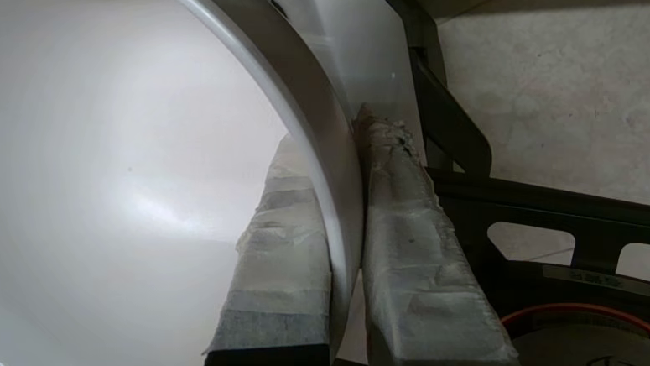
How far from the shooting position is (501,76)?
2.015 ft

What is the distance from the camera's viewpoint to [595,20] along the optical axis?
0.558 metres

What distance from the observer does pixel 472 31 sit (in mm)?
598

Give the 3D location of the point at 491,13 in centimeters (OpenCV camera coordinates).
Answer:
(18.0, -18.3, 58.4)

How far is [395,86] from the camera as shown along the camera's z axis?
0.426 m

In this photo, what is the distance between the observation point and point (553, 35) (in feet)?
1.891

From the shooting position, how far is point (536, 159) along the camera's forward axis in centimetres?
64.8

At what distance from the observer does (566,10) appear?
0.561 metres

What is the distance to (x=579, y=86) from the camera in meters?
0.595

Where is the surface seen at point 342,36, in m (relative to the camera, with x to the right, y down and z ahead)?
(0.013, -0.110, 0.403)

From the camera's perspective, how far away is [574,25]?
56.6 centimetres

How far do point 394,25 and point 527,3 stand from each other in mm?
241

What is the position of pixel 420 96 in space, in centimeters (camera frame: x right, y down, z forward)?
(7.6, -6.9, 43.2)
